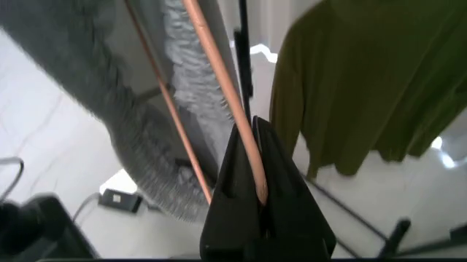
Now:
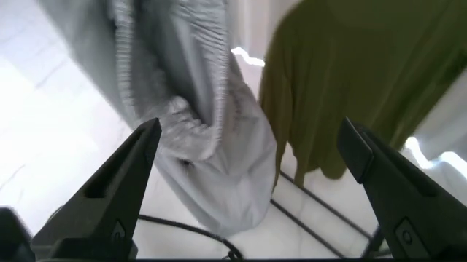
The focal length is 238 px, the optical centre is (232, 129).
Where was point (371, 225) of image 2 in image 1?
[388, 226]
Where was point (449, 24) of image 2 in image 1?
[462, 29]
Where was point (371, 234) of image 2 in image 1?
[387, 235]
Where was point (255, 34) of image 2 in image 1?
[275, 32]
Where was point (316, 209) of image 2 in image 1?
[331, 207]
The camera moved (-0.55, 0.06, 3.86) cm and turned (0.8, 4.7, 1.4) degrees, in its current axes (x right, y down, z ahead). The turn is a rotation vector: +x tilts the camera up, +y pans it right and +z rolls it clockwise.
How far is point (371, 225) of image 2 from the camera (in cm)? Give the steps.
Same point in image 1: (388, 226)
Lens distortion: small
With the camera's turn undone = (388, 226) rotated by (-0.8, -4.7, -1.4) degrees = (364, 222)
Parallax in x = 364 − 371 = -7 px, too small to triangulate
Depth ≈ 100.6 cm
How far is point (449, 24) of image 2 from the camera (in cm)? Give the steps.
Same point in image 1: (462, 29)
Lens distortion: small
With the camera's turn undone = (462, 29) rotated by (-0.8, -4.7, -1.4) degrees = (424, 35)
Parallax in x = 424 − 449 = -25 px
Pixels from centre = 424 − 232 = 192 px
Depth = (focal length × move right − pixels from centre × move ahead) / parallax = (238 × (-0.55) − 192 × 3.86) / (-25) = (-130.9 − 741.12) / (-25) = -872.02 / (-25) = 34.9 cm
